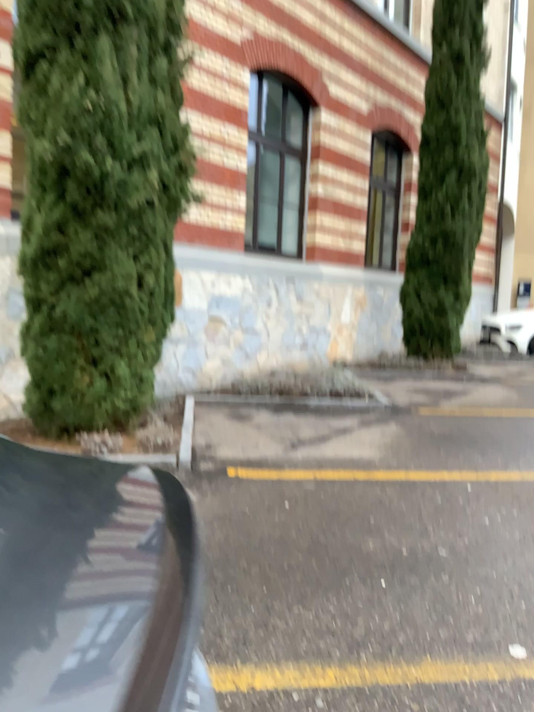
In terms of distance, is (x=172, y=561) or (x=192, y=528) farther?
(x=192, y=528)

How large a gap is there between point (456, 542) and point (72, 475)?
2655 millimetres

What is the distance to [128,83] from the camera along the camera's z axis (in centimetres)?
423

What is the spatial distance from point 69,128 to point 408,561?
3.51 meters

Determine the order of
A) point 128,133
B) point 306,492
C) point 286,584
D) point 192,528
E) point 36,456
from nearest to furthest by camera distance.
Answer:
1. point 192,528
2. point 36,456
3. point 286,584
4. point 306,492
5. point 128,133

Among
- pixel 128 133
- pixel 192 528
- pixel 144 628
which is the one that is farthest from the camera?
pixel 128 133

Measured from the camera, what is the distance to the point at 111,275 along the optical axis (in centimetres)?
433

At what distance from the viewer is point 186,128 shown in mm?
4680

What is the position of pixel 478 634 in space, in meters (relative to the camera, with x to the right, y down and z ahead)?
(0.85, 1.15, 2.40)

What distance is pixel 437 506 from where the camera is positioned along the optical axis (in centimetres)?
373

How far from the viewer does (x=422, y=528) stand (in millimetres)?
3387

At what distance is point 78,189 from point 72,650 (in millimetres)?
4026

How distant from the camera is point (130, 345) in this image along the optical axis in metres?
4.59

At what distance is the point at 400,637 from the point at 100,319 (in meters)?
3.01

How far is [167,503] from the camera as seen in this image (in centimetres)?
101

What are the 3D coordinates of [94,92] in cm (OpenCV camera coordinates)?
(-118, -176, 409)

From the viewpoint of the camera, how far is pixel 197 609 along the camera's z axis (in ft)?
2.55

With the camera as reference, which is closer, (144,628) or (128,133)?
(144,628)

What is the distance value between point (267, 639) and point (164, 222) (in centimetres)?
322

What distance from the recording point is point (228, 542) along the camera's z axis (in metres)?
3.13

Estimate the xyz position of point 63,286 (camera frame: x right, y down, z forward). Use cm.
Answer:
(-149, -45, 439)

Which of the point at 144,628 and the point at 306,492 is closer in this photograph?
the point at 144,628

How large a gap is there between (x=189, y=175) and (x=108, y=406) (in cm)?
196
